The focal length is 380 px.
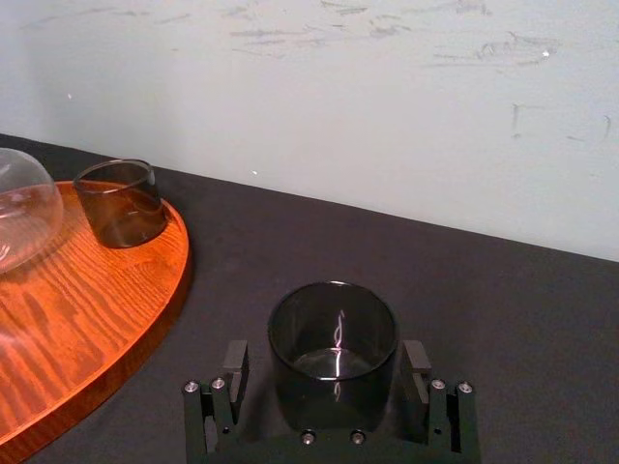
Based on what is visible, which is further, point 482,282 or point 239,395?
point 482,282

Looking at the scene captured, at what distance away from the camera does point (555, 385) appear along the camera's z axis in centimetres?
22.3

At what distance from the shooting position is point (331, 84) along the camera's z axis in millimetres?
357

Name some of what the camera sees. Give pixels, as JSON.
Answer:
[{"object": "glass", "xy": [333, 340]}]

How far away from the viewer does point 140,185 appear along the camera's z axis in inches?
12.82

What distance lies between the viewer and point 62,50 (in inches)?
19.17

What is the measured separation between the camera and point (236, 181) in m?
0.47

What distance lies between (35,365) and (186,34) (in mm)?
337

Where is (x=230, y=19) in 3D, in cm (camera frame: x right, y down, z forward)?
(-7.9, -21.2, 36.7)

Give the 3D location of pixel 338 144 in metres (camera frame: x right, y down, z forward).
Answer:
(0.027, -0.094, 0.384)

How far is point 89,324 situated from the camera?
0.27 m

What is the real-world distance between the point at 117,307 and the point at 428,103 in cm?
30.2

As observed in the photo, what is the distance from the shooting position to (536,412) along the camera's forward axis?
0.687ft

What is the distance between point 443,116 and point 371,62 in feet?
0.26

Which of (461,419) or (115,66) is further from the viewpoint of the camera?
(115,66)

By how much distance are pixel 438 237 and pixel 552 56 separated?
16.4 cm

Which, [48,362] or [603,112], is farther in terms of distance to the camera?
[603,112]

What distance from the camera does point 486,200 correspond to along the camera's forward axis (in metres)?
0.35
